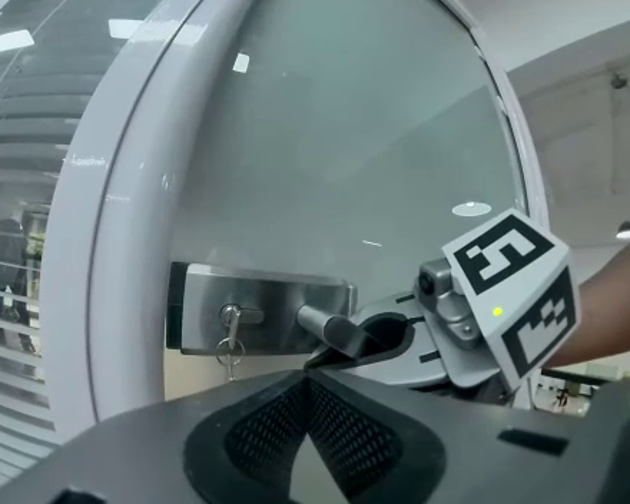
Camera distance of the spot at pixel (x=361, y=315)?
A. 0.051 meters
B. 0.194 meters
C. 0.378 meters
D. 0.099 meters
Answer: B
How far do you reckon the spot at pixel (x=136, y=388) is from the spot at pixel (x=192, y=100)?
A. 0.192 meters
B. 0.405 meters
C. 0.279 meters
D. 0.590 meters
Answer: A
Estimate the real-world distance between the spot at pixel (x=360, y=367) and the spot at pixel (x=112, y=347).
A. 0.153 meters
B. 0.252 meters
Answer: A
Which one's nearer, the spot at pixel (x=136, y=388) or the spot at pixel (x=467, y=320)?
A. the spot at pixel (x=467, y=320)
B. the spot at pixel (x=136, y=388)
Answer: B
Quick one: depth of the spot at pixel (x=393, y=302)?
A. 0.196 meters
B. 0.428 meters
C. 0.089 meters
D. 0.041 meters
Answer: A
So how far away from us is the spot at pixel (x=360, y=367) in this picture?
A. 0.075 meters
B. 0.022 meters
C. 0.140 meters
D. 0.041 meters
Answer: C
